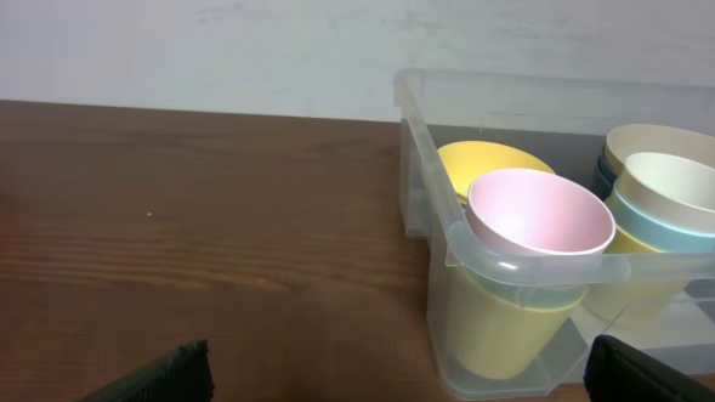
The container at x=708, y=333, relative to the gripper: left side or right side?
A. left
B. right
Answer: B. right
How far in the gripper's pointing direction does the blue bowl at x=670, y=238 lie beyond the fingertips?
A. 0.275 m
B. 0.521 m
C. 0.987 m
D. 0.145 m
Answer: D. 0.145 m
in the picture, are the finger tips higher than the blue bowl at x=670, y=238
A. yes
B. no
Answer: B. no
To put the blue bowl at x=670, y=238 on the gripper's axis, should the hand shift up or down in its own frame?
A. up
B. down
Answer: B. down
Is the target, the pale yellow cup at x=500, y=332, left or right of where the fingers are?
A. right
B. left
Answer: A. right
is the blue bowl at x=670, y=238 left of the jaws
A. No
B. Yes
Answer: A. No
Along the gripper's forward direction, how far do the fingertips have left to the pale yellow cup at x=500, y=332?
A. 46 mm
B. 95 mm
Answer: B. 95 mm
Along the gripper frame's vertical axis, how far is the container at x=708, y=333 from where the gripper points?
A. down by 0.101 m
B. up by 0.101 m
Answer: A. down by 0.101 m
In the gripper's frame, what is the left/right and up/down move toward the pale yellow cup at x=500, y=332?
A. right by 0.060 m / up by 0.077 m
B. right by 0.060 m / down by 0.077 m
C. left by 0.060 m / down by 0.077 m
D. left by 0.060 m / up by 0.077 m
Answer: B. right by 0.060 m / down by 0.077 m
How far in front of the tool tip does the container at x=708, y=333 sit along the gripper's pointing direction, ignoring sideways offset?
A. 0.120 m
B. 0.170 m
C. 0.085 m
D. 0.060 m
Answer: A. 0.120 m
